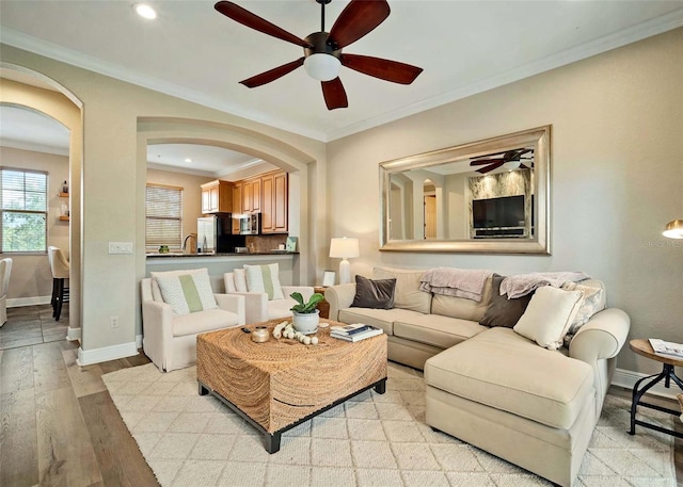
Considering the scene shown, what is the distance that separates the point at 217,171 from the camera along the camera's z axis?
779cm

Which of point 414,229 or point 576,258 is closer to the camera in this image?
point 576,258

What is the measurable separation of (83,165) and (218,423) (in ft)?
8.90

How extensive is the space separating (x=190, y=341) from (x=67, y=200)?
5.45m

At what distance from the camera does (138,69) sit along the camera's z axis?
3297 mm

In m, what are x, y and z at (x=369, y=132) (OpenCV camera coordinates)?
(0.40, -1.56, 4.60)

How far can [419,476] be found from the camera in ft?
5.34

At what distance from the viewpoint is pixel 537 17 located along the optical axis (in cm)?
250

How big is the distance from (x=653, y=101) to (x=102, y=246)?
16.3 ft

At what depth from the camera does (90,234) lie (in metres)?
3.13

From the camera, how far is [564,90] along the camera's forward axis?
2.96m

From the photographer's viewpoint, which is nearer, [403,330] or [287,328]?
[287,328]

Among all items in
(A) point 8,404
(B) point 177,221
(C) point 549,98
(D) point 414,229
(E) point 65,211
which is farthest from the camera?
(B) point 177,221

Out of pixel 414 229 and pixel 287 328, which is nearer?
pixel 287 328

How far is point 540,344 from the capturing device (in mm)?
2178

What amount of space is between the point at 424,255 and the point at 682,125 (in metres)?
2.43

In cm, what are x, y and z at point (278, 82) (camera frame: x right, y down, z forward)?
(-68, -174, 352)

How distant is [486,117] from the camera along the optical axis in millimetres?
3471

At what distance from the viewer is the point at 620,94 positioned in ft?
8.84

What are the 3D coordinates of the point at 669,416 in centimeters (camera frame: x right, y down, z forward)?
(222, 117, 221)

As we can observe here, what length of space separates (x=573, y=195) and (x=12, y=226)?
849 cm

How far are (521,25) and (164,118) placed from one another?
11.9ft

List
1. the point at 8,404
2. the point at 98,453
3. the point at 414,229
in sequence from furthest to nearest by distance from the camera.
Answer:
the point at 414,229
the point at 8,404
the point at 98,453
